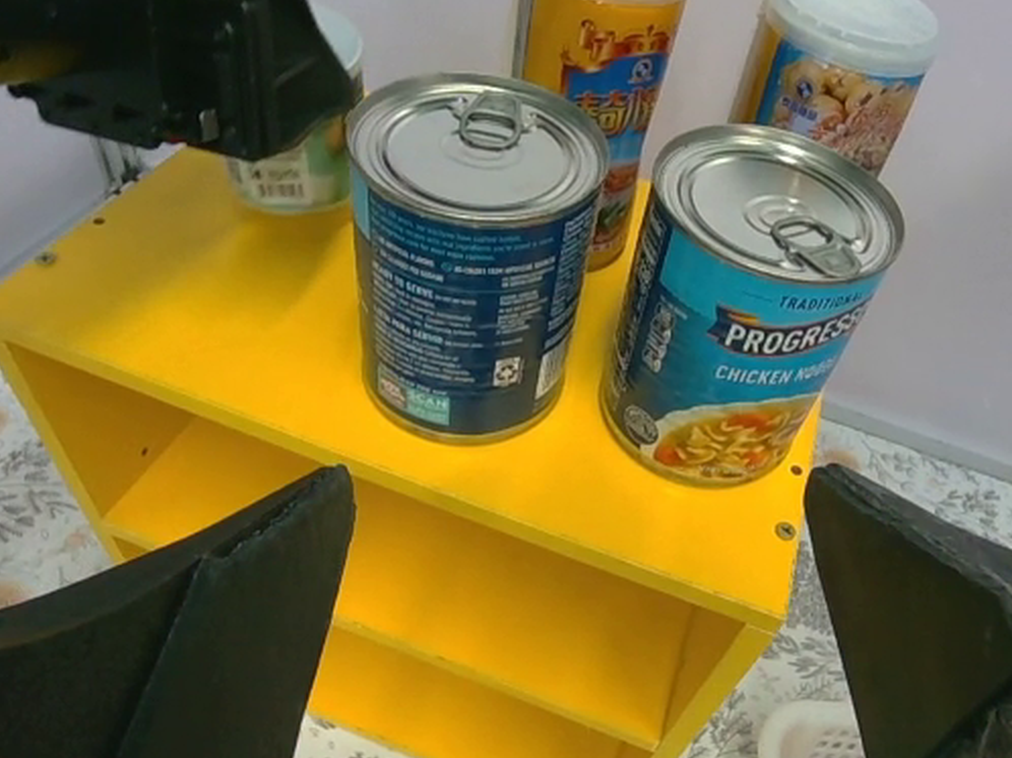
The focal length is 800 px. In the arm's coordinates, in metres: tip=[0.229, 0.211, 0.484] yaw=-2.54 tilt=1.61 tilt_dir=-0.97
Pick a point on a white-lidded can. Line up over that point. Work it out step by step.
White-lidded can: at (303, 177)
Going straight down, the gripper lands at: (522, 724)
Gap right in the image ~ -0.113 m
Gap up in the image ~ 0.216 m
Image right, in the arm's axes = (cos(yaw), sin(yaw)) = (cos(-2.54), sin(-2.54)) = (-0.824, -0.566)
Image up, in the arm's axes = (-sin(yaw), cos(yaw)) = (0.566, -0.824)
Move = gap right * image right + gap up * image up = -0.113 * (-0.824, -0.566) + 0.216 * (0.566, -0.824) = (0.215, -0.114) m
New position = tip + move = (0.229, 0.211) + (0.215, -0.114) = (0.444, 0.097) m
Length of the move = sqrt(0.215**2 + (-0.114)**2) = 0.243 m
Lined up to begin with (within 0.02 m)? 0.243 >= 0.02, so no
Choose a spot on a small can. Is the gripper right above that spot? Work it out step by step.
Small can: at (769, 246)
Going straight down, the gripper lands at: (522, 724)
Gap right in the image ~ 0.063 m
Gap up in the image ~ 0.115 m
Image right, in the arm's axes = (cos(yaw), sin(yaw)) = (cos(-2.54), sin(-2.54)) = (-0.824, -0.566)
Image up, in the arm's axes = (-sin(yaw), cos(yaw)) = (0.566, -0.824)
Move = gap right * image right + gap up * image up = 0.063 * (-0.824, -0.566) + 0.115 * (0.566, -0.824) = (0.013, -0.130) m
New position = tip + move = (0.229, 0.211) + (0.013, -0.130) = (0.242, 0.081) m
Length of the move = sqrt(0.013**2 + (-0.130)**2) = 0.131 m
Lined up (within 0.02 m)? 0.131 >= 0.02, so no
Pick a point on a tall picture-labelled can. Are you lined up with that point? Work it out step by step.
Tall picture-labelled can: at (846, 43)
Going straight down, the gripper lands at: (522, 724)
Gap right in the image ~ 0.094 m
Gap up in the image ~ 0.194 m
Image right, in the arm's axes = (cos(yaw), sin(yaw)) = (cos(-2.54), sin(-2.54)) = (-0.824, -0.566)
Image up, in the arm's axes = (-sin(yaw), cos(yaw)) = (0.566, -0.824)
Move = gap right * image right + gap up * image up = 0.094 * (-0.824, -0.566) + 0.194 * (0.566, -0.824) = (0.032, -0.213) m
New position = tip + move = (0.229, 0.211) + (0.032, -0.213) = (0.261, -0.002) m
Length of the move = sqrt(0.032**2 + (-0.213)**2) = 0.215 m
Lined up (within 0.02 m)? 0.215 >= 0.02, so no
